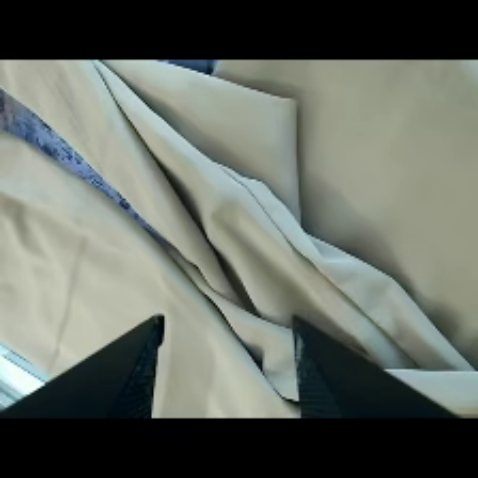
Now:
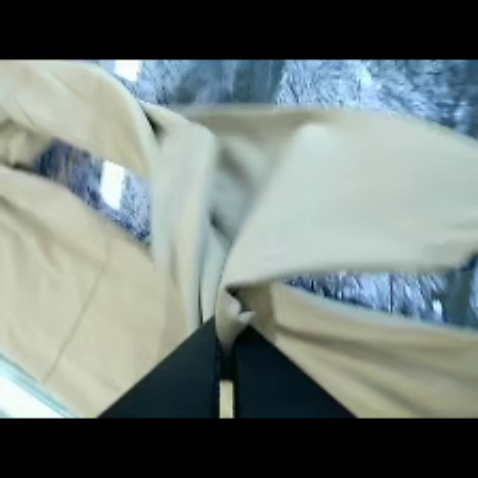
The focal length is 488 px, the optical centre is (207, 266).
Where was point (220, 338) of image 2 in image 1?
on the gripper
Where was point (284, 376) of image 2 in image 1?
on the gripper
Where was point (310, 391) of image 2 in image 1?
on the gripper
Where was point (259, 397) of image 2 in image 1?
on the gripper
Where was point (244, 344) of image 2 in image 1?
on the gripper
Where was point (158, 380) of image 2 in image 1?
on the gripper
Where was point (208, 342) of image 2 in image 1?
on the gripper
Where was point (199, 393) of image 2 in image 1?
on the gripper
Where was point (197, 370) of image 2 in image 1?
on the gripper
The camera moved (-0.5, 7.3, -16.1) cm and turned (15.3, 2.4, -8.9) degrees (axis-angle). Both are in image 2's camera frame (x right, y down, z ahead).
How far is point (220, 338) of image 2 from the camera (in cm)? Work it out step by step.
In image 1: it moves with the camera, so can't triangulate
Depth by eye ≈ 14.7 cm
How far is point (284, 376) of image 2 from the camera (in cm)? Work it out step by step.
In image 1: it moves with the camera, so can't triangulate
Depth by eye ≈ 11.9 cm
